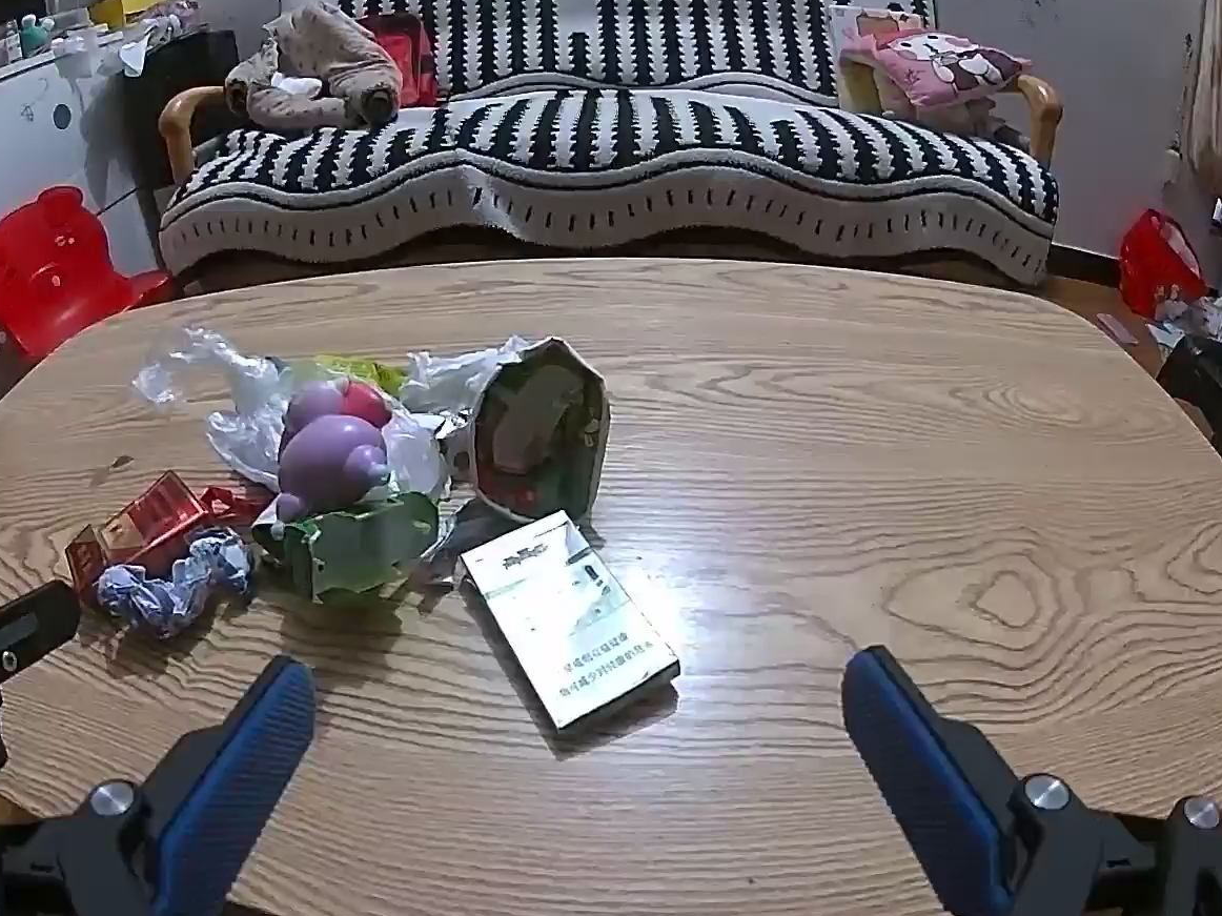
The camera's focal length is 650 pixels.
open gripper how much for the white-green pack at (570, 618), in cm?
5.6 cm
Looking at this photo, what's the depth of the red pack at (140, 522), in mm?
314 mm
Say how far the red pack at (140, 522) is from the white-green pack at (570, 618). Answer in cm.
25.7 cm
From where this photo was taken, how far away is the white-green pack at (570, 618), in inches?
10.8 in
